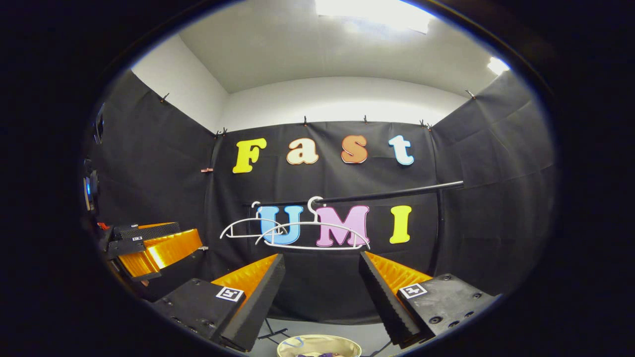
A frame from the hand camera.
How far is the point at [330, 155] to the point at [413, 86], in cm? Best guess: 235.1 cm.
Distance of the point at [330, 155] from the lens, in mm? Roughly 1103 mm.
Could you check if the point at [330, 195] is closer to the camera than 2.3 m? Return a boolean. True
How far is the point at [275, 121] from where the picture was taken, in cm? The depth is 163.8 cm.
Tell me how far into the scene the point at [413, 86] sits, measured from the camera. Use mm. Roughly 1812 mm.
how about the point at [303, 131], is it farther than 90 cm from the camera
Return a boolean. True
